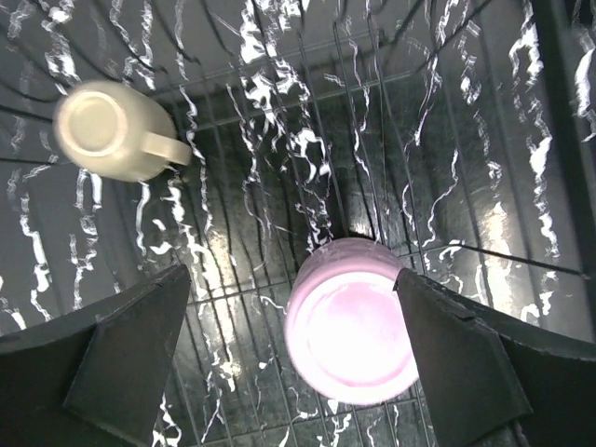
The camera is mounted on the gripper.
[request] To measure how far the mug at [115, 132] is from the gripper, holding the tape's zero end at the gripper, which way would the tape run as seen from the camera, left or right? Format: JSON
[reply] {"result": "left"}
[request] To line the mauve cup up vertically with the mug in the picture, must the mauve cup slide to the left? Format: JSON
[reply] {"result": "yes"}
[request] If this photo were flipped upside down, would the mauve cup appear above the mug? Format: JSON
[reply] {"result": "yes"}
